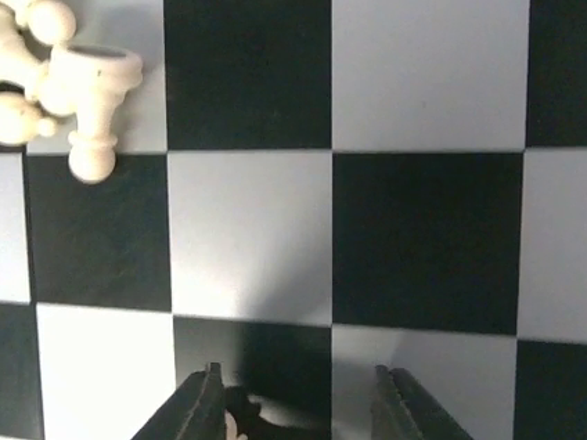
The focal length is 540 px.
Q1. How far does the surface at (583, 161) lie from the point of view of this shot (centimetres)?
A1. 8.6

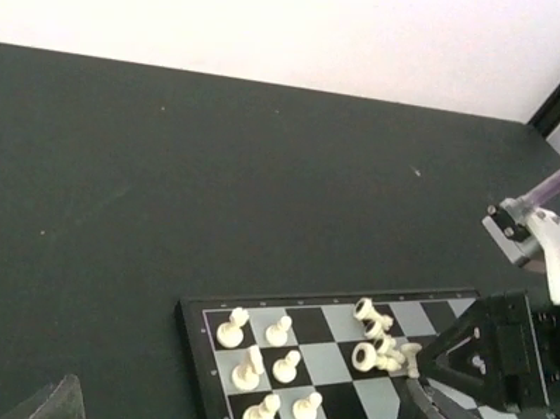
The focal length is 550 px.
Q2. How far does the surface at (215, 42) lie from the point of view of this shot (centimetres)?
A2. 66.2

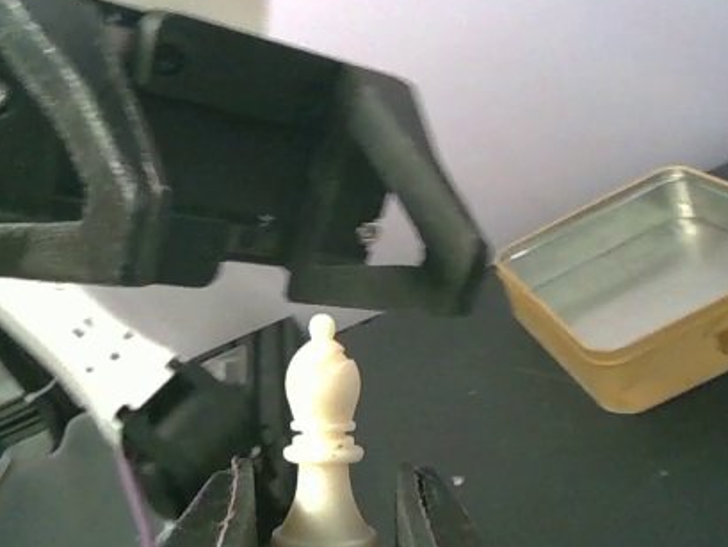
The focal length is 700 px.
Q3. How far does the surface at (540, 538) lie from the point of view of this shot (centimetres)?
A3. 43.3

